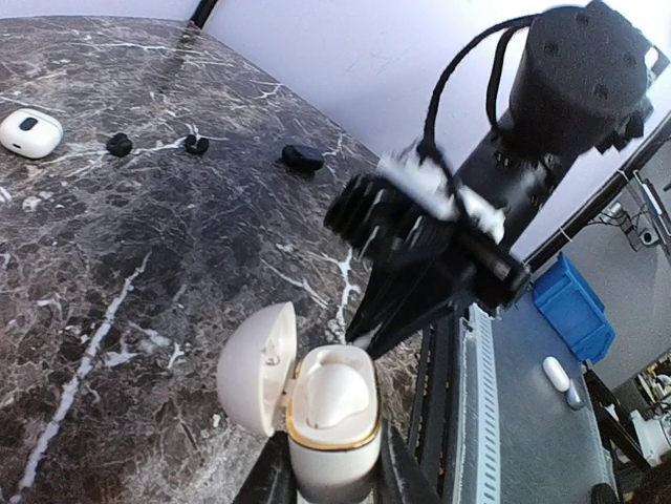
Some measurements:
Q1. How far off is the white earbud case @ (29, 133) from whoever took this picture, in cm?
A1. 19.7

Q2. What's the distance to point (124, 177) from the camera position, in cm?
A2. 26.5

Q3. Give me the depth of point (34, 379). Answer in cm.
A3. 13.3

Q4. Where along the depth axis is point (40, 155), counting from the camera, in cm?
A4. 21.0

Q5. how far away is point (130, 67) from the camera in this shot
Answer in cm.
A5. 38.8

